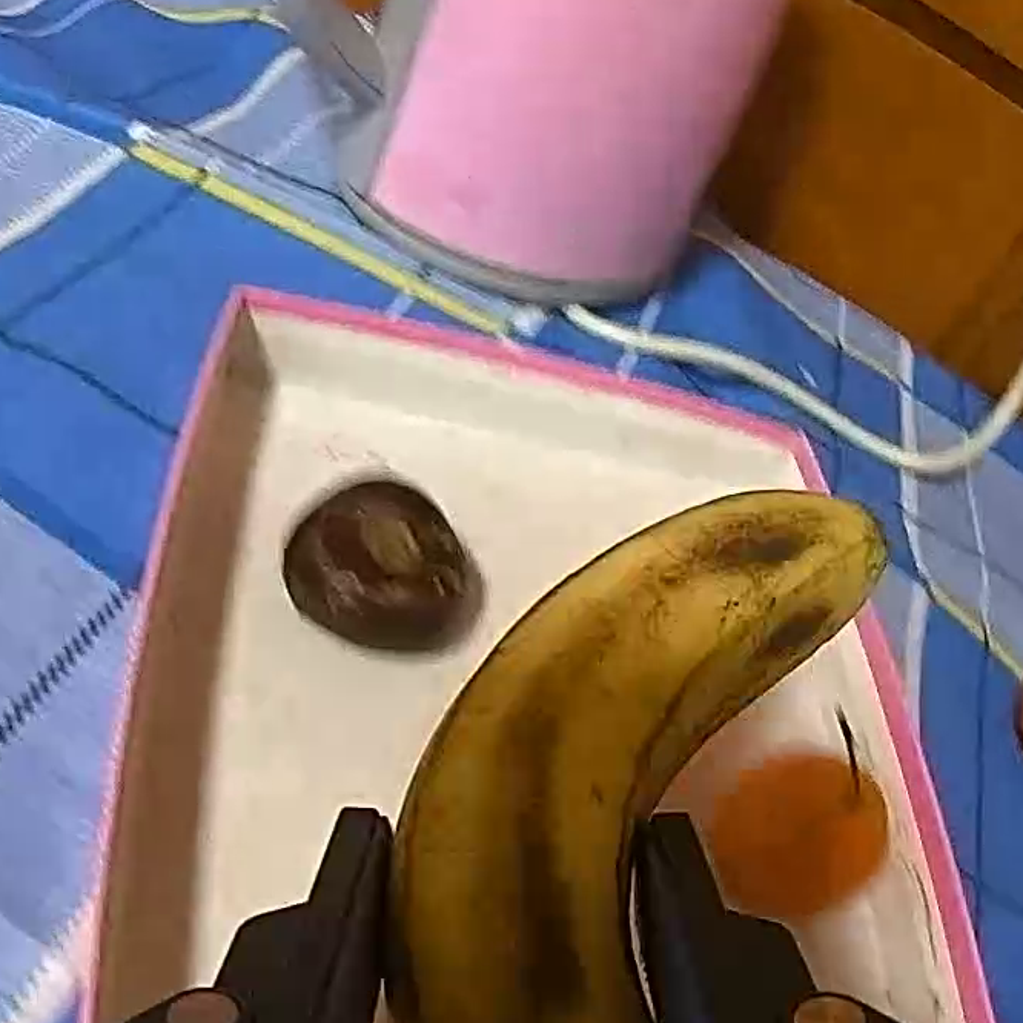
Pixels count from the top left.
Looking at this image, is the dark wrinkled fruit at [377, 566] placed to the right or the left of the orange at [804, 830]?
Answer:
Left.
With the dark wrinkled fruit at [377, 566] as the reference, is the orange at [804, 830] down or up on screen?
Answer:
Down.
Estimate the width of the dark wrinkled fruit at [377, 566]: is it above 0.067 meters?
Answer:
No.
